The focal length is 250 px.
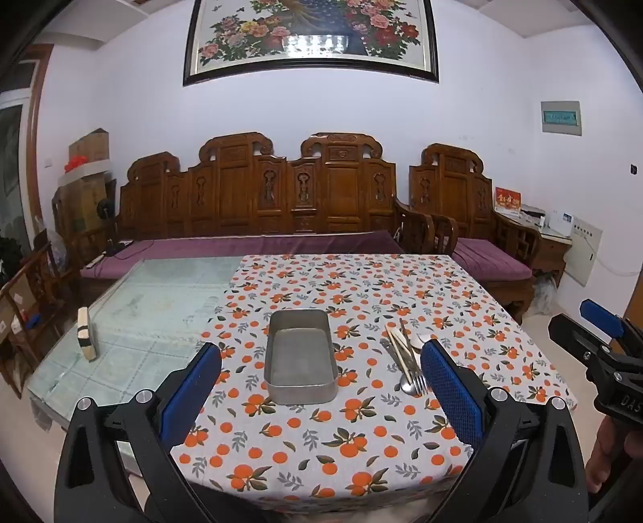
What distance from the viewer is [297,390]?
0.354 m

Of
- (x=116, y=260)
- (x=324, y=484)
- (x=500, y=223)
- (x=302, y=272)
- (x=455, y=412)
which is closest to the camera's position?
(x=455, y=412)

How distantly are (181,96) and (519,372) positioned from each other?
2251 mm

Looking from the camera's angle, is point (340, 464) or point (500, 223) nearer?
point (340, 464)

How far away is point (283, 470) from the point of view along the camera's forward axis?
264mm

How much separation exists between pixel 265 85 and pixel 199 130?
0.554 metres

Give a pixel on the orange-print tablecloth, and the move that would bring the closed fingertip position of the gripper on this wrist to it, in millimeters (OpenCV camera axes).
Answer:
(362, 443), offset (63, 221, 176)

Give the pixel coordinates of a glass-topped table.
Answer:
[161, 302]

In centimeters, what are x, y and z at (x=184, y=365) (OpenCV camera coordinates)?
(-28.7, 19.2, 43.9)

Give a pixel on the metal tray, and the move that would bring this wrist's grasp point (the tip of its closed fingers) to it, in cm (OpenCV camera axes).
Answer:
[300,358], offset (-4.0, 13.4, 34.1)

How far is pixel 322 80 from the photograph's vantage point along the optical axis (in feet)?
4.090

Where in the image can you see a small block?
(87, 334)

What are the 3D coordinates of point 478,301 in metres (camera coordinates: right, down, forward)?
(0.481, 0.085, 0.645)

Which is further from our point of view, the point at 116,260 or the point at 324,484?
the point at 116,260

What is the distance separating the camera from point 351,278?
0.775 metres

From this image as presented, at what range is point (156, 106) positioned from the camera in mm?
1231

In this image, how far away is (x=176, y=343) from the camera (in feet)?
1.611

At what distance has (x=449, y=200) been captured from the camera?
59.04 inches

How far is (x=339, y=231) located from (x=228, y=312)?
106.2 centimetres

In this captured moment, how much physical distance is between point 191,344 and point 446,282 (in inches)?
30.50

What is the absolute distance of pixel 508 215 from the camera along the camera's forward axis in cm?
141.0
